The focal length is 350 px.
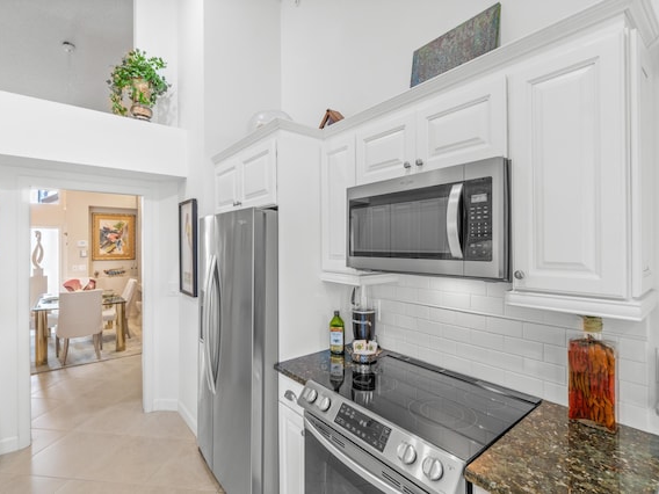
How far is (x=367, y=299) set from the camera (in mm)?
2237

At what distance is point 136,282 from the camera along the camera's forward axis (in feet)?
19.7

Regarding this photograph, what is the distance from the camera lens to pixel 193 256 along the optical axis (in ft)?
9.57

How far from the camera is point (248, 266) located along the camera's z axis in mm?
1953

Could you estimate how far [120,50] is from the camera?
422 cm

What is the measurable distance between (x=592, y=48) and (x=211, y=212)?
2488mm

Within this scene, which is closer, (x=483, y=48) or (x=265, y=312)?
(x=483, y=48)

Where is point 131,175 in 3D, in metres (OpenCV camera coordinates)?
(-1.78, -0.64, 3.11)

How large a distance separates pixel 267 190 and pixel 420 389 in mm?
1356

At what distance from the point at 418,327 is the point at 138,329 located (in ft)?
19.3

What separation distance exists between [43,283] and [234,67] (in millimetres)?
5314

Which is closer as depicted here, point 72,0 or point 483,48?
point 483,48

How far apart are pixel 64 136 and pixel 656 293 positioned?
3.50 meters

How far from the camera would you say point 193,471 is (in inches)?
97.3

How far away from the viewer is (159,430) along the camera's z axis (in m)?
2.99

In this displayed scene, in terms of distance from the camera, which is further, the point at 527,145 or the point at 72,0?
the point at 72,0

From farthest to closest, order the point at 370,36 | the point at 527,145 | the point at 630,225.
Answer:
the point at 370,36, the point at 527,145, the point at 630,225

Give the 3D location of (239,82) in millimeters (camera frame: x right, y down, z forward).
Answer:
(-773, -1409, 2988)

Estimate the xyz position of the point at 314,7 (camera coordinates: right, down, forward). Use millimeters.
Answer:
(-118, -1915, 2790)

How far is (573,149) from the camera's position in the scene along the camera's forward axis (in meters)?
1.11

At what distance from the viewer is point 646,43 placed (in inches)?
45.4

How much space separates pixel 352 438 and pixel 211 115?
8.43 feet

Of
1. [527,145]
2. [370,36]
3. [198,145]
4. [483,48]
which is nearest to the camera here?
[527,145]
